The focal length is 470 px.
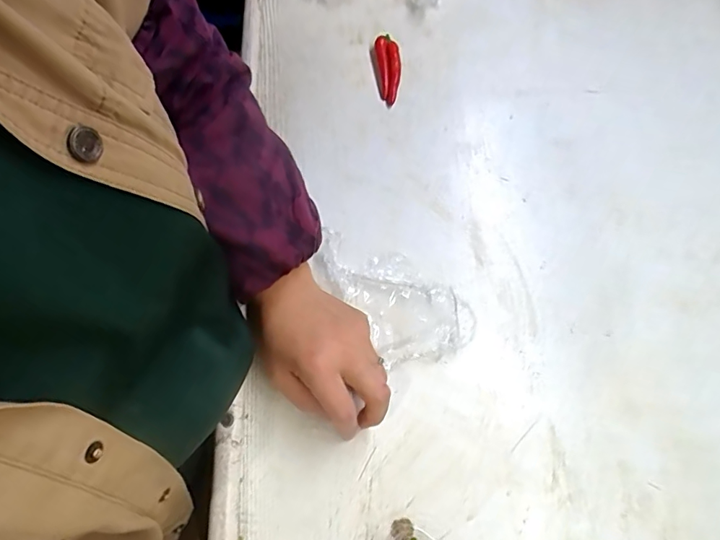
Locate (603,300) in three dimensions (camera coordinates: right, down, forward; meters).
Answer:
(0.204, 0.026, 0.415)

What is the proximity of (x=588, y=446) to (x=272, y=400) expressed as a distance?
0.246 metres

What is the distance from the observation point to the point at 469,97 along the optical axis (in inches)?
19.48

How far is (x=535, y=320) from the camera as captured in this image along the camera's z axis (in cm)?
41.0

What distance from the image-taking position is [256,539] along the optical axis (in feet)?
1.100

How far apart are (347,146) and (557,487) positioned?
0.339 meters

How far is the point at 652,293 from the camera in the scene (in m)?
0.416

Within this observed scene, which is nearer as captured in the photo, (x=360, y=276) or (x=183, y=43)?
(x=183, y=43)

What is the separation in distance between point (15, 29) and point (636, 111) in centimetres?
50.6

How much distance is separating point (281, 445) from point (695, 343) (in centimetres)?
34.8

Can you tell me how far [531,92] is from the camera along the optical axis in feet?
1.640

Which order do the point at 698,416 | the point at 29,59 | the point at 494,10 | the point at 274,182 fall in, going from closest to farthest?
the point at 29,59 → the point at 274,182 → the point at 698,416 → the point at 494,10

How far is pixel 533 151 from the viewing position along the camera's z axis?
466 mm

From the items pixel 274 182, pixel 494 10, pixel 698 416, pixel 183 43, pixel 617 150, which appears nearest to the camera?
pixel 183 43

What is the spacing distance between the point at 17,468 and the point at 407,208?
34.6cm

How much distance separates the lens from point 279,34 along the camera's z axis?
521mm

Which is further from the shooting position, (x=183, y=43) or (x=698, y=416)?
(x=698, y=416)

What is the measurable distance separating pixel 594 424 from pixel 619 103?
0.311m

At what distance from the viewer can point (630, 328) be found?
0.405 meters

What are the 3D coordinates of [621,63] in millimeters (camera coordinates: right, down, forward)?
(268, -213, 508)

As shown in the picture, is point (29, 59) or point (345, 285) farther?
point (345, 285)

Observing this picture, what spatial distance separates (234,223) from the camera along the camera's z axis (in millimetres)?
328

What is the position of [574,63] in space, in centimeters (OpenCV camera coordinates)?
(22.5, -21.8, 51.7)
